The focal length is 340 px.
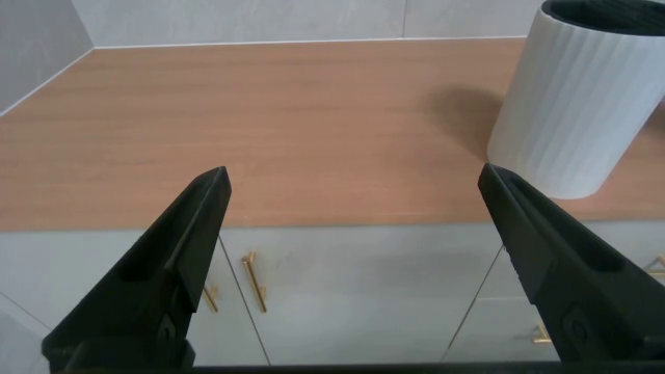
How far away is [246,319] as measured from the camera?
0.682 meters

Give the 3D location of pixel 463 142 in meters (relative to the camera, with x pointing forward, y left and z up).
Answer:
(0.546, -0.212, 0.078)

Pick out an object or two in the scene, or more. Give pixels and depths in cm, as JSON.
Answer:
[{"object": "holder", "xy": [577, 99], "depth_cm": 36.3}]

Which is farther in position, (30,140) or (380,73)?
(380,73)

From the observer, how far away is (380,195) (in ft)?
1.499

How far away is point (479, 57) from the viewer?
80.6cm

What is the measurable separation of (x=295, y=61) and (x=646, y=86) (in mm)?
635

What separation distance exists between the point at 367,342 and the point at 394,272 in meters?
0.341

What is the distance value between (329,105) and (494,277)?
42.3 cm

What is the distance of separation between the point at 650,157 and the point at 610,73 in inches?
11.92

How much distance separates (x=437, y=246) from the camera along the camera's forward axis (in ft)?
1.623

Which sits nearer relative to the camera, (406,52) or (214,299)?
(214,299)

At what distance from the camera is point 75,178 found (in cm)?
48.9

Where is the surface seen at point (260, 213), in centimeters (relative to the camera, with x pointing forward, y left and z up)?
(43.3, 9.3, -2.8)

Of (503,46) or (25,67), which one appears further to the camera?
(503,46)

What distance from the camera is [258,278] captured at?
0.557m

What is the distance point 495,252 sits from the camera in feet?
1.688

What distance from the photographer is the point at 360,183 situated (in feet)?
1.556
